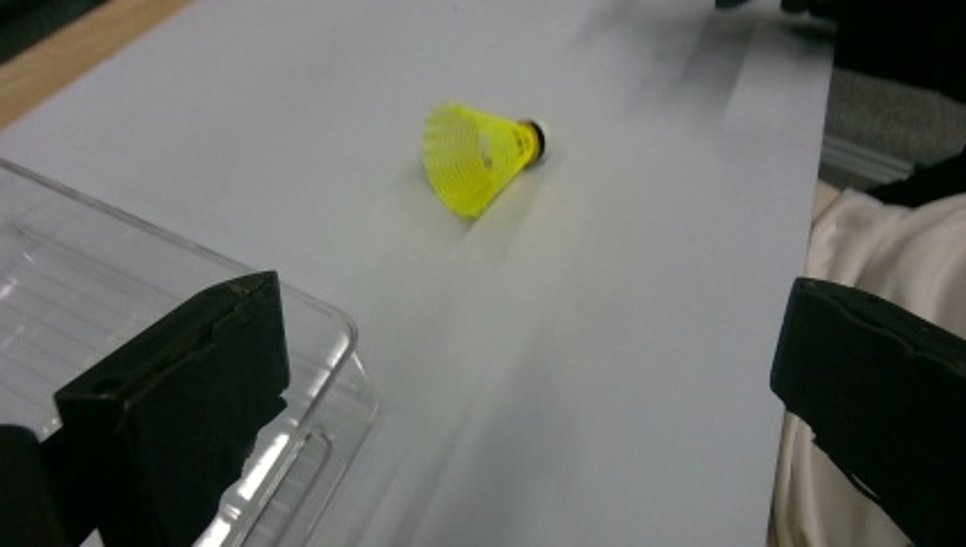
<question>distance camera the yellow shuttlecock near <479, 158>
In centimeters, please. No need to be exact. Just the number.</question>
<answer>30</answer>
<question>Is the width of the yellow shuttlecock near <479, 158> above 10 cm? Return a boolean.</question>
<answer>False</answer>
